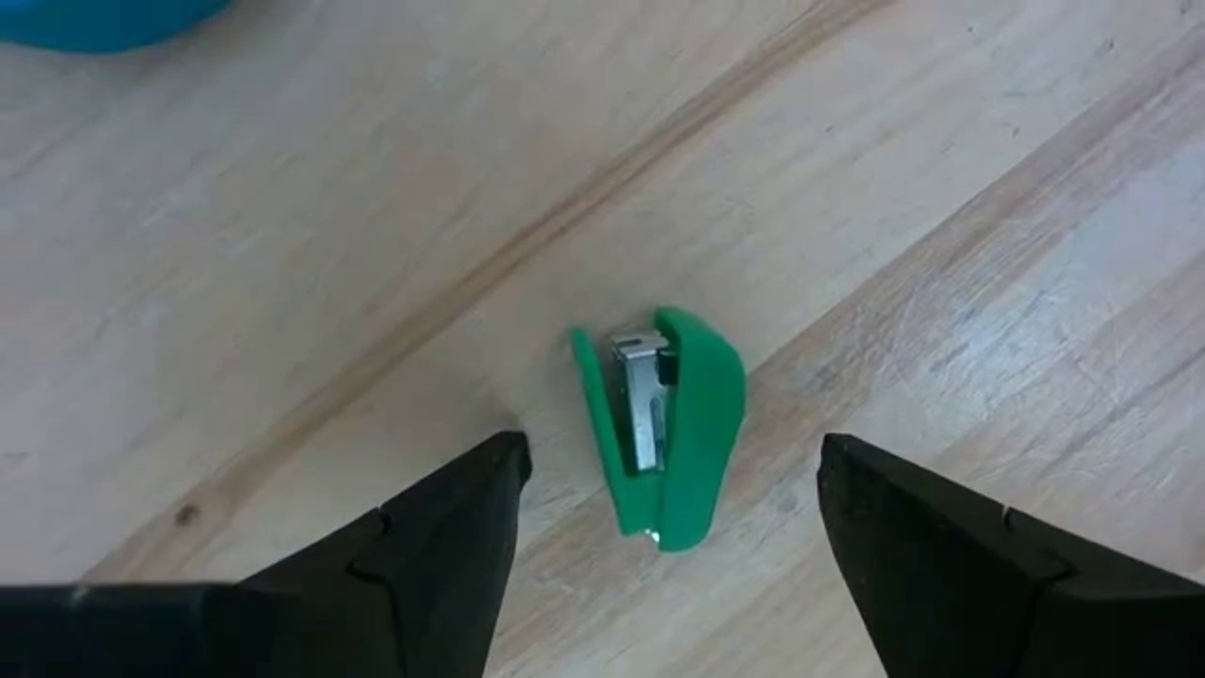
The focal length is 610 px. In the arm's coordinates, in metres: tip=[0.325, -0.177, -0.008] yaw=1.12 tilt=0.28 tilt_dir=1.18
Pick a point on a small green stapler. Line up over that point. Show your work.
Small green stapler: at (663, 426)
Going straight down, the gripper lands at: (663, 452)
Error right in the picture ≈ -0.004 m
Error up in the picture ≈ 0.010 m
Picture right, in the arm's axes = (cos(yaw), sin(yaw)) = (cos(1.12), sin(1.12)) = (0.436, 0.900)
Picture up, in the arm's axes = (-sin(yaw), cos(yaw)) = (-0.900, 0.436)
Move = error right × picture right + error up × picture up = -0.004 × (0.436, 0.900) + 0.010 × (-0.900, 0.436) = (-0.011, 0.001) m
New position = tip + move = (0.325, -0.177) + (-0.011, 0.001) = (0.314, -0.176) m
Length of the move = √((-0.011)² + 0.001²) = 0.011 m
Lined up before moving (within 0.02 m)? 0.011 < 0.02, so yes
